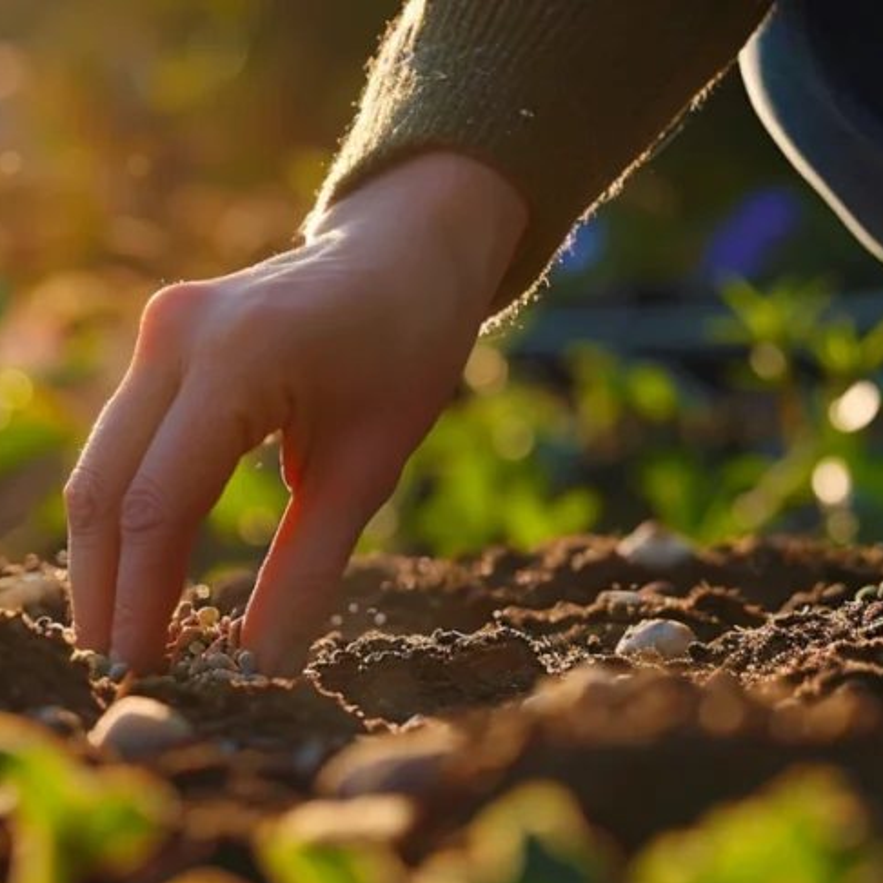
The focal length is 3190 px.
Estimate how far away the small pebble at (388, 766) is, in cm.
68.8
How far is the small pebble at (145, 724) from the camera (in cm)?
74.8
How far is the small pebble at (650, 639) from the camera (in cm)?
92.0
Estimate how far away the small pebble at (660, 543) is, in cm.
107.5
